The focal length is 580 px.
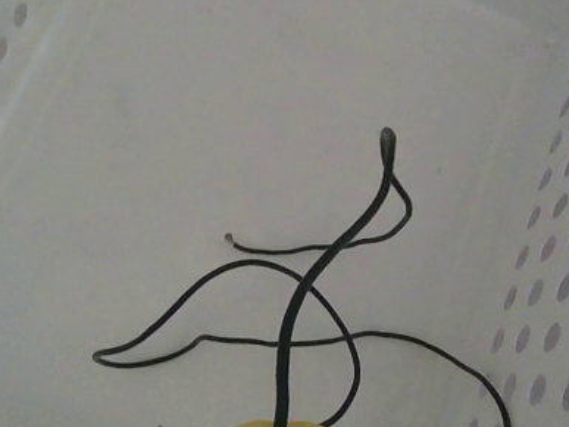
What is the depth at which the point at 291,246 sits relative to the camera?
0.684 ft

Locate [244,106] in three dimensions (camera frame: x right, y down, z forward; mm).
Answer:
(-15, -40, 221)

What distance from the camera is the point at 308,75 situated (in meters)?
0.226

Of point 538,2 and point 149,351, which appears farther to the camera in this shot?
point 538,2

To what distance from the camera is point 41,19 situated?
8.50 inches

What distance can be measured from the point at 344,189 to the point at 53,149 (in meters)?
0.108

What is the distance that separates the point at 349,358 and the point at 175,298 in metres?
0.064

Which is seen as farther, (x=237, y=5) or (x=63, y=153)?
(x=237, y=5)

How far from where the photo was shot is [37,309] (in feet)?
0.645

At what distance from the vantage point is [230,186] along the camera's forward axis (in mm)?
213

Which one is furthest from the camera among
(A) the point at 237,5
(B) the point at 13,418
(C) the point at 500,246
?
(A) the point at 237,5

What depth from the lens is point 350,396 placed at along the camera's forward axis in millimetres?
196

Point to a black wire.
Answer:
(321, 267)

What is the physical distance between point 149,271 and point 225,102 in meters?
0.070

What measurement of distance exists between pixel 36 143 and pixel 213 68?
0.072 meters

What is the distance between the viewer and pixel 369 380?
0.198m

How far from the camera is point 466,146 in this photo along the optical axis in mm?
223

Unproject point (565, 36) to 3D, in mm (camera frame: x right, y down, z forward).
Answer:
(110, -70, 230)
